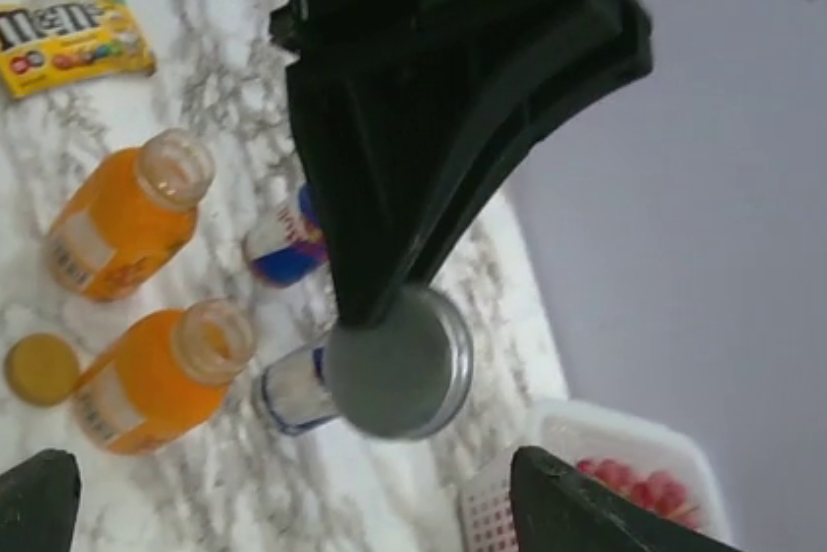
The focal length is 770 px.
How much do the fingers need to go left or right to get in line with the silver lid at (401, 372)? Report lengths in mm. Roughly is fine. 33 right
If the gripper moves 100 mm in the direction it points, is it still short of the silver lid at (401, 372), or not? no
